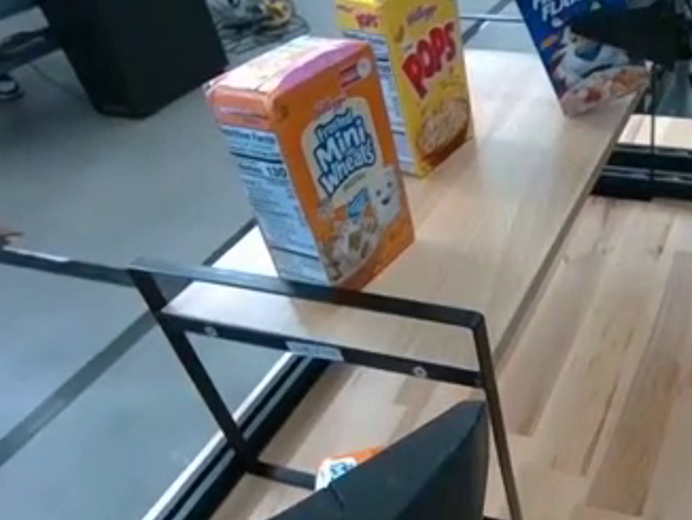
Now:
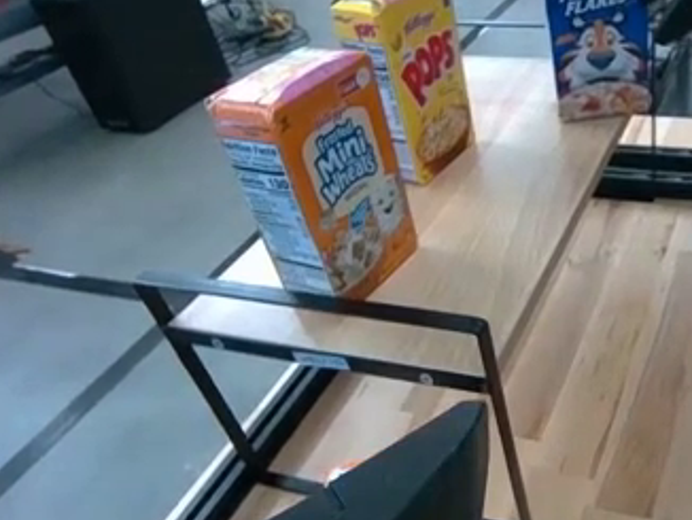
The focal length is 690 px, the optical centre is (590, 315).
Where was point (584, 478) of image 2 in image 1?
[576, 475]
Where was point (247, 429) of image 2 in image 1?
[238, 418]
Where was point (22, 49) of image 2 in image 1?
[16, 31]
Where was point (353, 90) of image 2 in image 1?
[354, 80]
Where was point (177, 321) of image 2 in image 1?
[170, 308]
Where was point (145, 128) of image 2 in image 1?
[141, 113]
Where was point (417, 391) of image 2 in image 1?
[410, 383]
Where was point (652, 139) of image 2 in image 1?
[651, 138]
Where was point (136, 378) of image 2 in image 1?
[126, 364]
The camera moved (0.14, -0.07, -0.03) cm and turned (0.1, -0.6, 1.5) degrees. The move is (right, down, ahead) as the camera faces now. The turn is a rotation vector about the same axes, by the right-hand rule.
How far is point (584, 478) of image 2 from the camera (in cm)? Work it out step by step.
In image 1: (576, 475)
Lens distortion: small
Corrected for the turn = (576, 475) rotated by (-0.1, 0.6, -1.5) degrees = (587, 476)
Parallax in x = 587 - 584 = 3 px, too small to triangulate
Estimated depth ≈ 46.6 cm
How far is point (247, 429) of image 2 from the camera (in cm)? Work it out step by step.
In image 1: (238, 418)
Lens distortion: small
Corrected for the turn = (238, 418) rotated by (-0.1, 0.6, -1.5) degrees = (250, 428)
Parallax in x = 250 - 247 = 3 px, too small to triangulate
Estimated depth ≈ 49.5 cm
